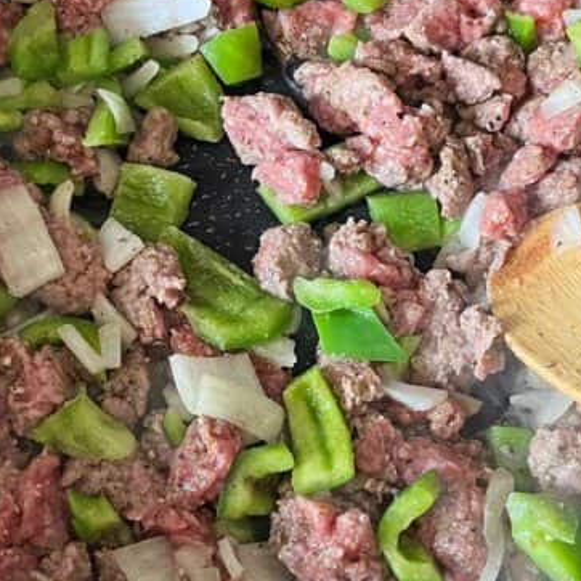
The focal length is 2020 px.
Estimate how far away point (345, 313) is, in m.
0.523
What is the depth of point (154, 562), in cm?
49.3
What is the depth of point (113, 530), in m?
0.500
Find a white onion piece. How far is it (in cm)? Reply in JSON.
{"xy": [493, 533], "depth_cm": 50.0}
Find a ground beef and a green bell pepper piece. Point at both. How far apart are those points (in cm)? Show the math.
Ground beef: pixel (325, 554), depth ≈ 49.1 cm
Green bell pepper piece: pixel (225, 297), depth ≈ 53.4 cm
Offset across the image ≈ 6.7 cm
Depth offset = 53.4 - 49.1 = 4.3 cm
Total distance = √(offset across the image² + depth offset²) = √(6.7² + 4.3²) = 8.0 cm
